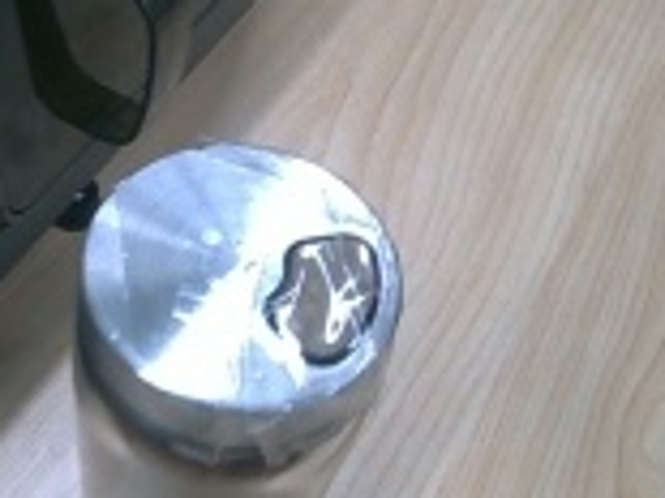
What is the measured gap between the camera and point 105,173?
0.38m

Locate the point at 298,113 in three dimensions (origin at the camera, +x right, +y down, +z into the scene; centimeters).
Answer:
(-1.7, -6.1, 43.3)

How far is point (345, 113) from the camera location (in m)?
0.44

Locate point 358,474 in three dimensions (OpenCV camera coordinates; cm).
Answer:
(0.8, 7.9, 33.1)

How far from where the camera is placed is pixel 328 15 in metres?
0.48

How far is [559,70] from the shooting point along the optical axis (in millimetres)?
487

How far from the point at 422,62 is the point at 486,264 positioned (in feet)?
0.39

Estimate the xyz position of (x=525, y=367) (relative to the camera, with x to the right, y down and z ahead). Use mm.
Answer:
(71, 46, 375)

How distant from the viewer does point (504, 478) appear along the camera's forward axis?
34.4 centimetres

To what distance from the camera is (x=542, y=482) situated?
34.5 cm

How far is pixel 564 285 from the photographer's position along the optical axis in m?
0.40

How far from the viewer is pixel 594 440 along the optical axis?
36.1cm

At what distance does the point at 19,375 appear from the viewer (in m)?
0.32

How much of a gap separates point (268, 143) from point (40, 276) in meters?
0.12
